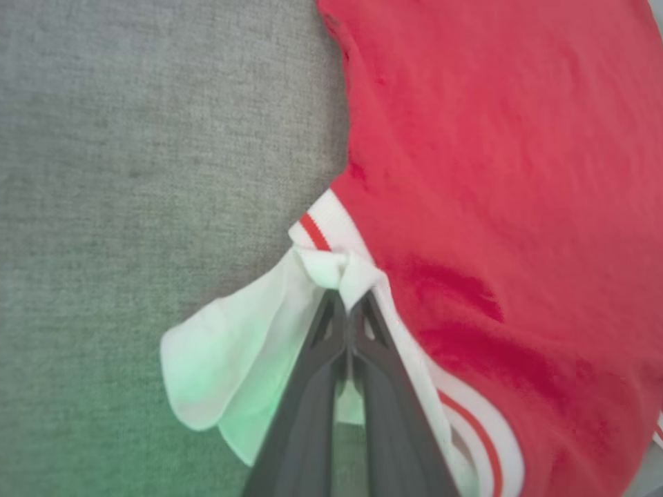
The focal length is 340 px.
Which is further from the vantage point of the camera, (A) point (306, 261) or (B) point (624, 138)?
(B) point (624, 138)

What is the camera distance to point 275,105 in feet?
0.413

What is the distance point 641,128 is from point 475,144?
0.555 ft

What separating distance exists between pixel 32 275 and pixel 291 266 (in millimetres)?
73

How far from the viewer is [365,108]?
0.124 meters

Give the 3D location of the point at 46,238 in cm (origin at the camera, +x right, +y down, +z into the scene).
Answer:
(-8.2, -0.3, 10.0)

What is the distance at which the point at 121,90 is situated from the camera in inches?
4.37

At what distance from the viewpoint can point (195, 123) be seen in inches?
4.56

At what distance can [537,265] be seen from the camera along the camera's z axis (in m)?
0.170

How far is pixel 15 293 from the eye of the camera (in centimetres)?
9.6

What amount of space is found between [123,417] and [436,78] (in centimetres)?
17.4

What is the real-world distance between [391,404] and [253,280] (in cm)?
6.6

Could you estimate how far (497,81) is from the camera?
168mm

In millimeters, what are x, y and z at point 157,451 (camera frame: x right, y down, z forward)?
(-52, 60, 103)

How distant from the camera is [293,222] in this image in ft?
0.398

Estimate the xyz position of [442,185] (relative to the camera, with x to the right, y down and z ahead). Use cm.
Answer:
(5.0, -2.8, 14.8)

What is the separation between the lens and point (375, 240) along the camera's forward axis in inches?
4.76

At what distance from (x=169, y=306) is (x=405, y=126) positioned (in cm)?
11.1

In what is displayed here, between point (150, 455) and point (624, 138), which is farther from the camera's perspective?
point (624, 138)

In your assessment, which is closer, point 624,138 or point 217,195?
point 217,195

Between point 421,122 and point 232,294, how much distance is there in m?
0.105
